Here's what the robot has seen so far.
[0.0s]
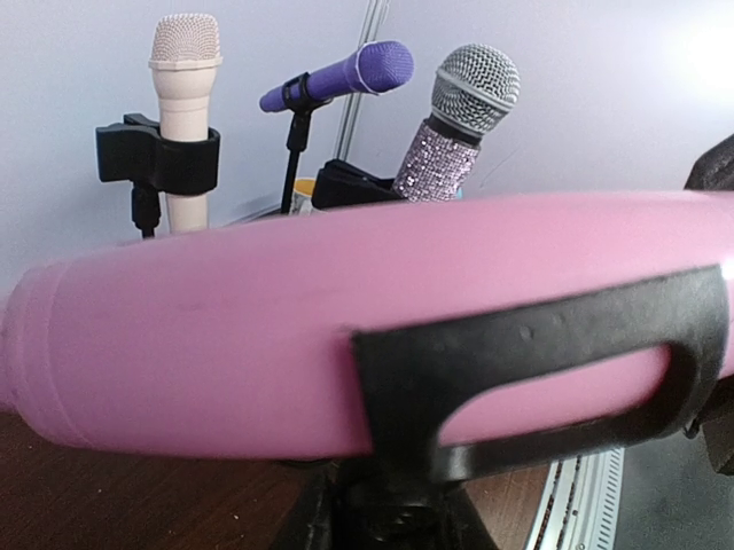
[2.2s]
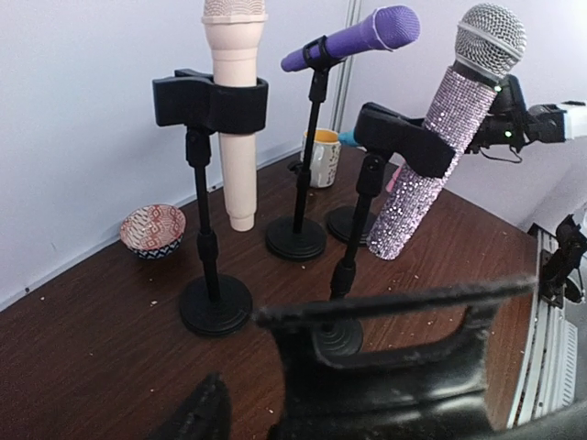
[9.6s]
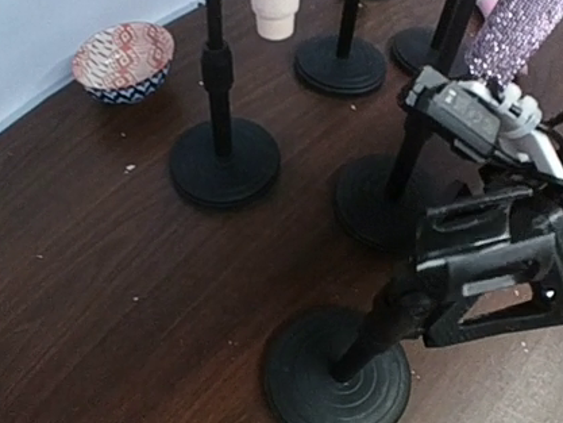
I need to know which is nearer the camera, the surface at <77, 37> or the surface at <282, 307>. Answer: The surface at <282, 307> is nearer.
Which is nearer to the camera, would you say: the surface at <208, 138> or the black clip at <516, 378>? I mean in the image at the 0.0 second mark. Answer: The black clip at <516, 378> is closest.
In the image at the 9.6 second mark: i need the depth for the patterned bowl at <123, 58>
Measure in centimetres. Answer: Roughly 50.8 centimetres.
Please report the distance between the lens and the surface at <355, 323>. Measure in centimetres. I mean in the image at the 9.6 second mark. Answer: Maybe 35.2 centimetres.
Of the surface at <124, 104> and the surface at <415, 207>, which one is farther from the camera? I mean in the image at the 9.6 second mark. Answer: The farther one is the surface at <124, 104>.
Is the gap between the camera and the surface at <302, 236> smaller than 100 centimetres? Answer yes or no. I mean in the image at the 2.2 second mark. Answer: Yes.
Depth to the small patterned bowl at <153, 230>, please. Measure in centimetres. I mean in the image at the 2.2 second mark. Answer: I'd say 51.7 centimetres.
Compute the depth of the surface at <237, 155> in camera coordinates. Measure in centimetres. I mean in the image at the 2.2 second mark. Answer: Depth: 25.4 centimetres.
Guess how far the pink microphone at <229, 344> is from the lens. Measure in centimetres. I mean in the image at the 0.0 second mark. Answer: Around 6.1 centimetres.
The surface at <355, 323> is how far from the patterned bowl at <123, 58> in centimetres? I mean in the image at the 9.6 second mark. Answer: ~40.2 centimetres
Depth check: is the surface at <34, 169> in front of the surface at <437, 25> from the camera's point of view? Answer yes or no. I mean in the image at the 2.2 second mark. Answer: Yes.
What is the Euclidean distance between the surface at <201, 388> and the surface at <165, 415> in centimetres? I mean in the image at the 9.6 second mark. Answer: It comes to 3.7 centimetres.
